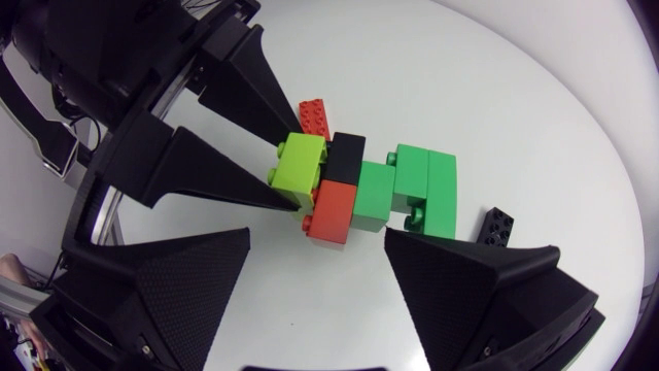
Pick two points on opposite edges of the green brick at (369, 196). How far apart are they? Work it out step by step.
True span: about 1.8 cm
Edges: (357, 194), (391, 200)
Apparent span = sqrt((391 - 357)^2 + (200 - 194)^2) = 35 px
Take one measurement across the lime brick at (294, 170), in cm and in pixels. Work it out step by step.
True span: about 2.0 cm
Edges: (277, 166), (318, 176)
Apparent span = sqrt((318 - 277)^2 + (176 - 166)^2) = 42 px
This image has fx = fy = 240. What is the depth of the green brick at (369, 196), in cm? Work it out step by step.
Depth = focal length * true span / apparent span = 240 * 1.8 / 35 = 12.3 cm
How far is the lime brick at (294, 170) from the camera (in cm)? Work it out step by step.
Depth = focal length * true span / apparent span = 240 * 2.0 / 42 = 11.4 cm
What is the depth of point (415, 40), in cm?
36.7
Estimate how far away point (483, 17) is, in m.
0.392
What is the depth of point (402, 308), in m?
0.186
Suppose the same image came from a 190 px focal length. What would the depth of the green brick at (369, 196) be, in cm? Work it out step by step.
Depth = focal length * true span / apparent span = 190 * 1.8 / 35 = 9.8 cm
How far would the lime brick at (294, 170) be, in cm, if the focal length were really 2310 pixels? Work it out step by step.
Depth = focal length * true span / apparent span = 2310 * 2.0 / 42 = 110.0 cm
